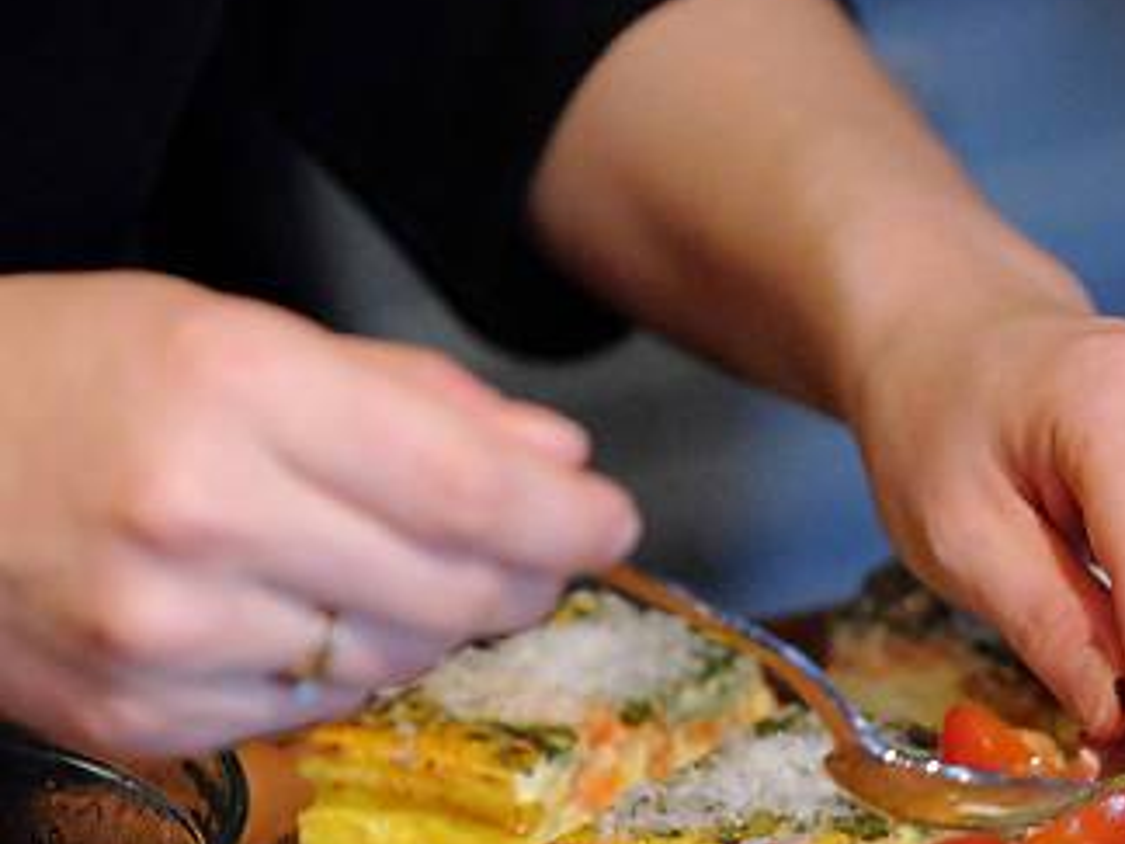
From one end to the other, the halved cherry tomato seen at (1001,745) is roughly 29 mm.
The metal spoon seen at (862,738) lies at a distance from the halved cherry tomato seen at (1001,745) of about 29 mm.
